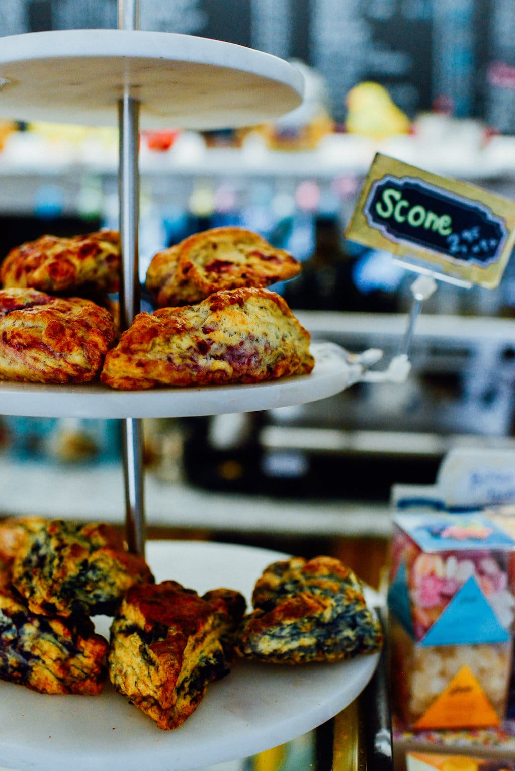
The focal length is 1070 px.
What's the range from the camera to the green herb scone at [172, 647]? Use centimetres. around 56.9 cm
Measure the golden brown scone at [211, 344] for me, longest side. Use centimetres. around 10.6 cm
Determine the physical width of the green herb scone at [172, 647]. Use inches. around 3.0 in
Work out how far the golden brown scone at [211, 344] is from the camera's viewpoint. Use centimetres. around 56.4 cm
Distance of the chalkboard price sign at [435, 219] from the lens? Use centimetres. around 64.8 cm
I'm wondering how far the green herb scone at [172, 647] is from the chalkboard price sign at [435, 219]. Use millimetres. around 295 mm
